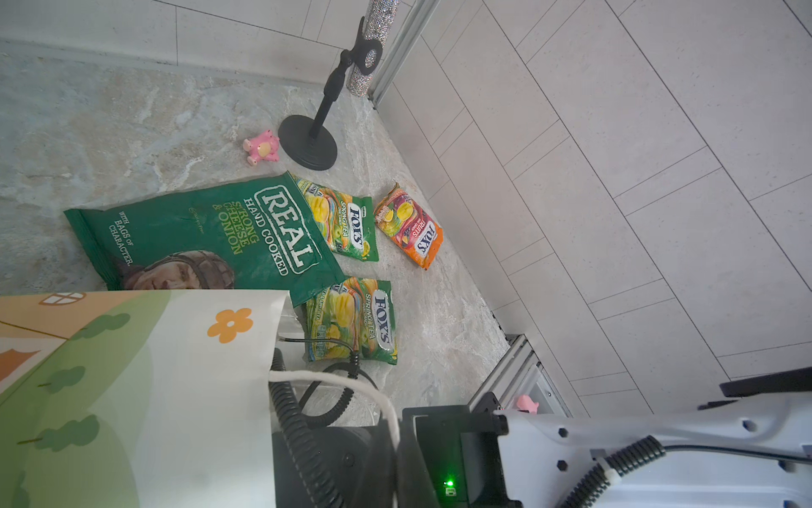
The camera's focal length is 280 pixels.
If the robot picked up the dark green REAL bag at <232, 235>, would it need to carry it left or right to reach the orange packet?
right
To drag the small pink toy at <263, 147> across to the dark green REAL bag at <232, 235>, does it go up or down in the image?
down
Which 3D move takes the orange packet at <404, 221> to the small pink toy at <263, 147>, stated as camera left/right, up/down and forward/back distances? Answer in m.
0.238 metres to the left / 0.098 metres up / 0.112 metres back
